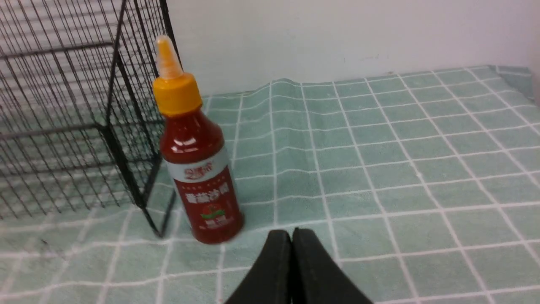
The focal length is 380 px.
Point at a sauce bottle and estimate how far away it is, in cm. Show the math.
Position in the image: (194, 152)
Edges: (157, 48), (228, 239)
Apparent span = √((228 - 157)² + (239 - 48)²) = 204 px
True span ≈ 17.0 cm
Distance from the camera = focal length × true span / apparent span = 380 × 17.0 / 204 = 31.7 cm
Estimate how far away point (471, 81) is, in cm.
54.6
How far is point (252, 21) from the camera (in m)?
0.535
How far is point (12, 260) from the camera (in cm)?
35.7
